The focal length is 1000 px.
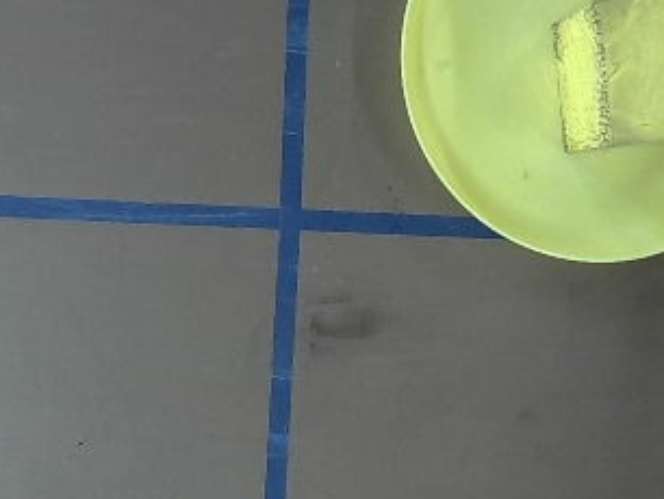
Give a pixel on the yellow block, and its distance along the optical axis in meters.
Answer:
(658, 72), 0.413 meters

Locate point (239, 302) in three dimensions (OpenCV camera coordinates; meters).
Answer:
(-0.043, 0.025, 0.467)

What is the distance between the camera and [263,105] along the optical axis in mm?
464

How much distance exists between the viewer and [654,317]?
1.580 ft

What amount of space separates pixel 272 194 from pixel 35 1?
13.7 cm

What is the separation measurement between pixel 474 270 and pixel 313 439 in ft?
0.362

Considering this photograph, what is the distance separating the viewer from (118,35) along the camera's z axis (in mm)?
457

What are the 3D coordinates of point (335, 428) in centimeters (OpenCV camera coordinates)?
(0.1, 8.5, 47.3)

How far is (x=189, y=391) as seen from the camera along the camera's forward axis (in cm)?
46.7

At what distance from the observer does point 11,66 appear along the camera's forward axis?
0.454 m

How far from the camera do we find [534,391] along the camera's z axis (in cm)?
47.9

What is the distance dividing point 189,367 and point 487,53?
201 mm

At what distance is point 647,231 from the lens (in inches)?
18.37

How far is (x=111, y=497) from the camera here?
0.467m

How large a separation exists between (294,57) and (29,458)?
224mm
